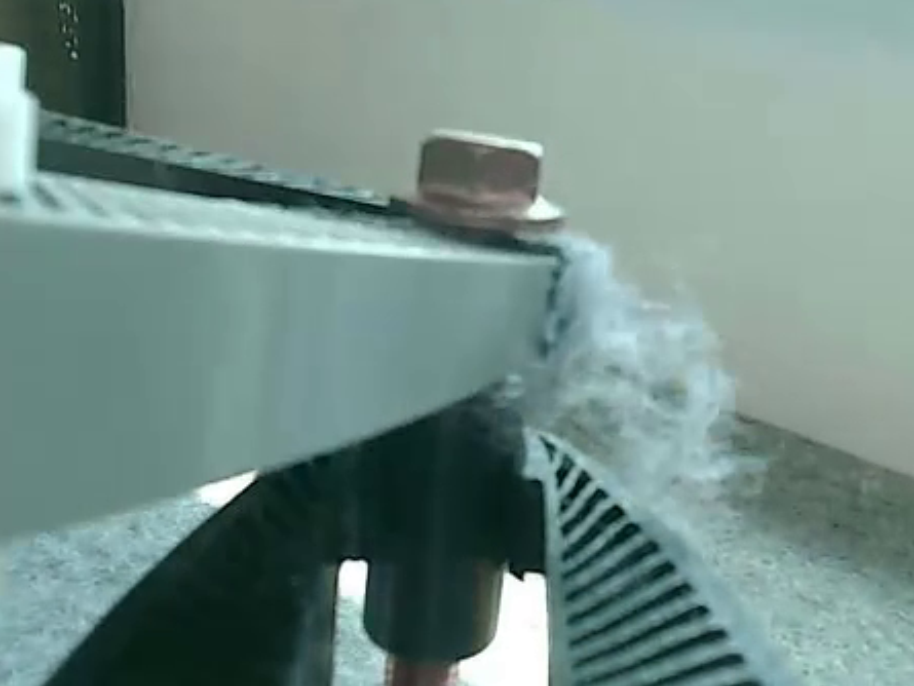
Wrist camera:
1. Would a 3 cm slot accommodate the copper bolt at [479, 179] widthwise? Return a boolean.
True
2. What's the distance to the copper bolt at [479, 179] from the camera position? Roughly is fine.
11 cm.
